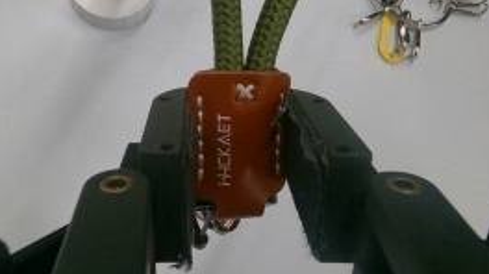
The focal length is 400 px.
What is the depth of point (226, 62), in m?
0.102
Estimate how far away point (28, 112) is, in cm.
25.7
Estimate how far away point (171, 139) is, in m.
0.082
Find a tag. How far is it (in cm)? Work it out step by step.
Location: (236, 97)
Edges: (238, 71), (238, 217)
Size in pixels = 217 - 71 = 146 px
Actual size ≈ 3.9 cm
Depth = focal length · actual size / size in pixels = 400 · 3.9 / 146 = 10.7 cm
